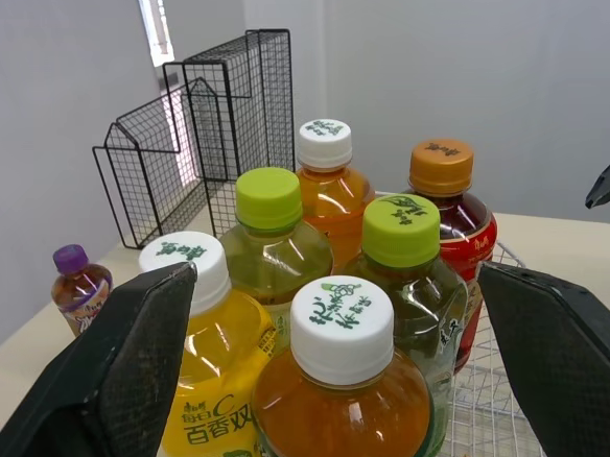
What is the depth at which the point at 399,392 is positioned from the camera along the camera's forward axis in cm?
12.8

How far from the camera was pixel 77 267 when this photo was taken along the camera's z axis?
416mm

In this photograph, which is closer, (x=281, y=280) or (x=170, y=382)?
(x=170, y=382)

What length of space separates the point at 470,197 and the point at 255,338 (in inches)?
5.30

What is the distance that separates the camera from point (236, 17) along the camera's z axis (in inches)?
33.56

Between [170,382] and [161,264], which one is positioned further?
[161,264]

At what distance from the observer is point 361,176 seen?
0.255 meters

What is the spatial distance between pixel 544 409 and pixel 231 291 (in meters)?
0.118

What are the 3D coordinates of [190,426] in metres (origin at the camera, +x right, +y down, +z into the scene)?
(-0.042, 0.072, 0.148)

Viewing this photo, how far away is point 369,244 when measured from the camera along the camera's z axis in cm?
16.7

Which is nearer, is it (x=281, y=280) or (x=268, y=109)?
(x=281, y=280)

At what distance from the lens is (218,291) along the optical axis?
0.145 meters

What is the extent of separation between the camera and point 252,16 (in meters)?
0.885

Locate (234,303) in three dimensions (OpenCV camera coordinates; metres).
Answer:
(-0.028, 0.029, 0.161)

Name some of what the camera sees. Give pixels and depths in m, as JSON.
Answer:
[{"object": "tea bottle", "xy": [341, 403], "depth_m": 0.122}, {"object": "small purple-capped bottle", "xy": [76, 288], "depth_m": 0.417}]

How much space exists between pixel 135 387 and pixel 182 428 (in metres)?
0.097

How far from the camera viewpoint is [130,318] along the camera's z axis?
0.219 ft
